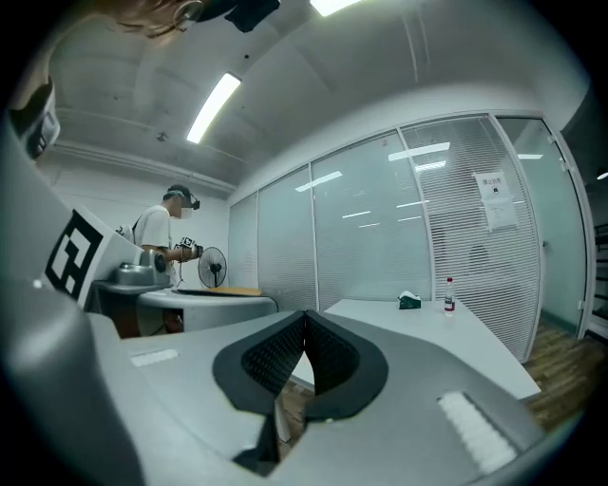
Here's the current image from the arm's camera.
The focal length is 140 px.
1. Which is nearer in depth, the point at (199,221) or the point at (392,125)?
The point at (392,125).
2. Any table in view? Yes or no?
Yes.
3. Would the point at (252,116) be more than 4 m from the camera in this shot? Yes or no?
No.
